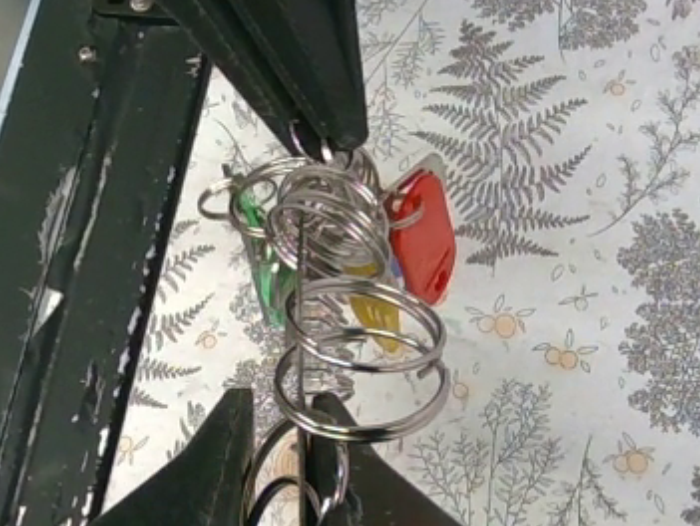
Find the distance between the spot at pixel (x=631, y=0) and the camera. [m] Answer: About 0.49 m.
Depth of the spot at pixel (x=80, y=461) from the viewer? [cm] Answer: The spot at pixel (x=80, y=461) sits about 42 cm away.
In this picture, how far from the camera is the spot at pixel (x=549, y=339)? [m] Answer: That's 0.42 m.
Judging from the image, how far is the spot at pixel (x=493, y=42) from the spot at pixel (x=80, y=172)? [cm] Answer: 26 cm
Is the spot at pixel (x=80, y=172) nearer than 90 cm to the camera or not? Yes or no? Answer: yes
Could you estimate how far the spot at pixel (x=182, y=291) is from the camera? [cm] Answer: Maybe 45 cm.
